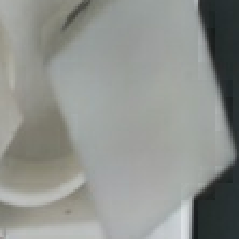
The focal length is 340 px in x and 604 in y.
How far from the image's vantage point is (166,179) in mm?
86

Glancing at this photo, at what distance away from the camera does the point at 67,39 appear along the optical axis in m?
0.082

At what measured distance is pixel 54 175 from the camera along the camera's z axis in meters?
0.160

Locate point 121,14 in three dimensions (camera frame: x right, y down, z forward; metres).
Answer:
(0.000, -0.014, 0.079)

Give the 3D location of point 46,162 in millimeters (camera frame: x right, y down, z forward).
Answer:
(-35, 12, 167)

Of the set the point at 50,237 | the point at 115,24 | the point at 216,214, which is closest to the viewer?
the point at 115,24

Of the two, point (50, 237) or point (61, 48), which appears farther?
point (50, 237)

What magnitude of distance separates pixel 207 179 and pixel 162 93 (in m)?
0.017

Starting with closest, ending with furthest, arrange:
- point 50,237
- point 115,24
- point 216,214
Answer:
point 115,24, point 50,237, point 216,214

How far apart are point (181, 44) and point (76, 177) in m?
0.085

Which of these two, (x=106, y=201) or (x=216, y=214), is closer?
(x=106, y=201)

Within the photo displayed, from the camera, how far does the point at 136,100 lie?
3.25 inches

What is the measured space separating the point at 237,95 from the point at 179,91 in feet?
0.363

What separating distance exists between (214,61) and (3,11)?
0.106m

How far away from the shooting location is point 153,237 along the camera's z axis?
0.544 ft

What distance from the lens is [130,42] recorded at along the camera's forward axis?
0.080m

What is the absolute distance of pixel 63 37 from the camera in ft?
0.286

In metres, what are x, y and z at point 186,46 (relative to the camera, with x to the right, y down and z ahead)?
(0.016, -0.010, 0.080)

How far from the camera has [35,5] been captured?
0.160 meters

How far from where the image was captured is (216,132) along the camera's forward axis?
0.277 ft

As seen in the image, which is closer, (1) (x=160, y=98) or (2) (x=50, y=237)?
(1) (x=160, y=98)
